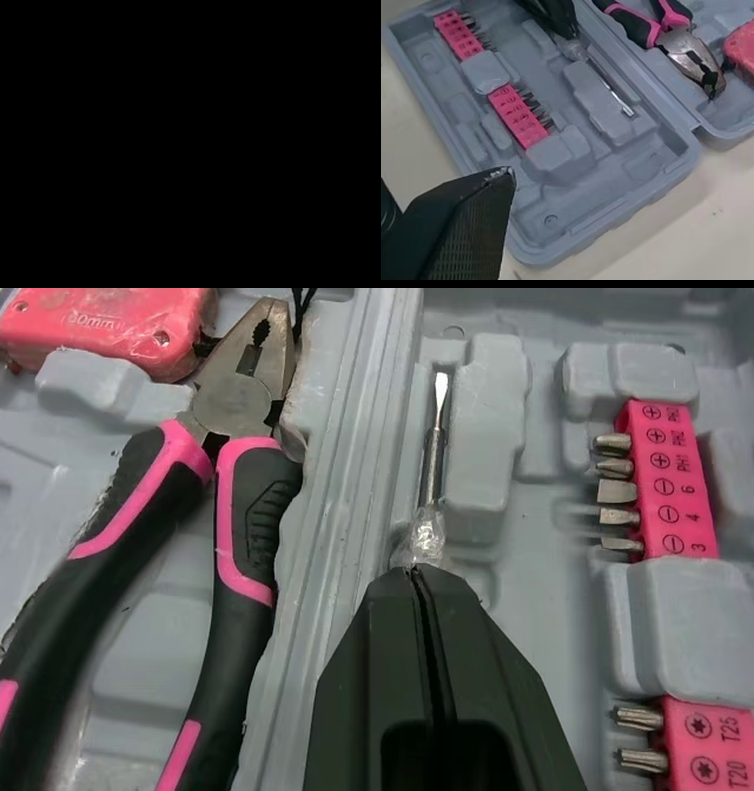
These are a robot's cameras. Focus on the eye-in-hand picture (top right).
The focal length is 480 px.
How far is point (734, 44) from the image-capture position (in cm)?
30.4

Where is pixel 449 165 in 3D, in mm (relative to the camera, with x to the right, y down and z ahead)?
(-67, 14, 283)

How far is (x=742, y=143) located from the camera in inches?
11.18

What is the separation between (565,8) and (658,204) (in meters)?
0.139

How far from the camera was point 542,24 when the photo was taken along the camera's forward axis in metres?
0.327

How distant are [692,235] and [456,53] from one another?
0.185 metres

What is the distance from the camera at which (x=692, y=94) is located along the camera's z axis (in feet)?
0.944

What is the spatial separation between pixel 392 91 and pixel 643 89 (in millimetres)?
159

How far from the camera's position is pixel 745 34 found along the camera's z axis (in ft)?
1.006

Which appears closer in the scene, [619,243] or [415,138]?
[619,243]

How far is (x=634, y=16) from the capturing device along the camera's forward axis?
12.57 inches

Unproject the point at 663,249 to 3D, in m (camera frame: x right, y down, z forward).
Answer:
(0.052, 0.059, 0.252)

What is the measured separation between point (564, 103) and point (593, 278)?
10.6 centimetres

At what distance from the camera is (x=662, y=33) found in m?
0.315

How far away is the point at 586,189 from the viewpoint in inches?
10.31

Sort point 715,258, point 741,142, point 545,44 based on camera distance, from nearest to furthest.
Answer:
point 715,258 → point 741,142 → point 545,44

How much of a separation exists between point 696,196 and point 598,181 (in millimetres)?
58

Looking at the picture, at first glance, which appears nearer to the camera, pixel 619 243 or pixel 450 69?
pixel 619 243

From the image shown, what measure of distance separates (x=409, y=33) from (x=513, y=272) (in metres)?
0.179

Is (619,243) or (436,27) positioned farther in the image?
(436,27)

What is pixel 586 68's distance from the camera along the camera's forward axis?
30.3cm

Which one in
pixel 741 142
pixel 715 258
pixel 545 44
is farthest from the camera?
pixel 545 44

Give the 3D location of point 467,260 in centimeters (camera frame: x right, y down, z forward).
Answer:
(-1.6, 1.9, 7.7)
